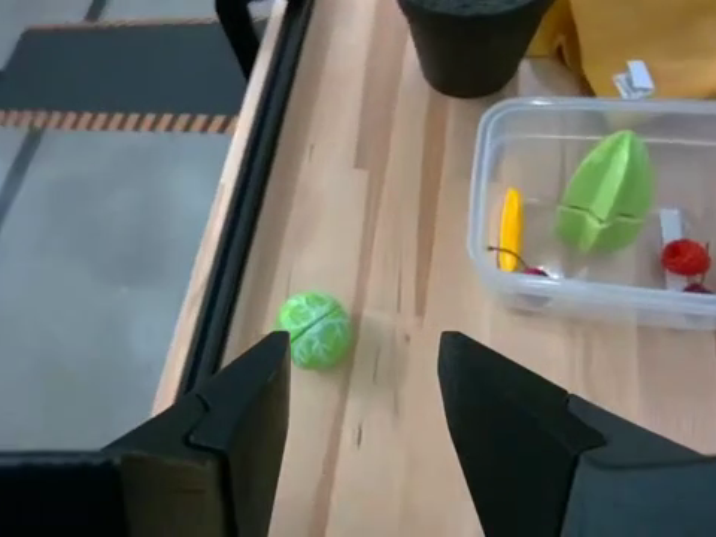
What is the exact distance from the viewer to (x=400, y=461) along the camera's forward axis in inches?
11.83

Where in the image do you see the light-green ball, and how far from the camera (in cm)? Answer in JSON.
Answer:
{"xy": [316, 330], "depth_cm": 30.7}

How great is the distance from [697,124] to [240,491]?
1.068 ft

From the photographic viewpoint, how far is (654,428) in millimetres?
297

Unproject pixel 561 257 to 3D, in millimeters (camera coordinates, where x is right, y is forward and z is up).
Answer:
(137, 335, 8)

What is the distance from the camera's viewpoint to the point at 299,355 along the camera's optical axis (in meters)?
0.31

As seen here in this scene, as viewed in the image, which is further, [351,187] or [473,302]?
[351,187]

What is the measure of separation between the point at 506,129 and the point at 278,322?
0.19m

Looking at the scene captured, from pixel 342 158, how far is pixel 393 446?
229 millimetres

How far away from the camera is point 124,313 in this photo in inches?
53.44

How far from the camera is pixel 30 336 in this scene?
1.37 meters

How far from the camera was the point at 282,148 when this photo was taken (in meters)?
0.42

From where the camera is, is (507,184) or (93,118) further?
(93,118)

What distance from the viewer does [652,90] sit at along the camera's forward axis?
369 millimetres

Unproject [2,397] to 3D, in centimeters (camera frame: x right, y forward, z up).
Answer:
(-101.2, 130.0, -36.7)

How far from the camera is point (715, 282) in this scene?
0.33m

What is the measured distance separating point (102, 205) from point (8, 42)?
1.03 metres

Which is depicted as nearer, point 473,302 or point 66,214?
point 473,302
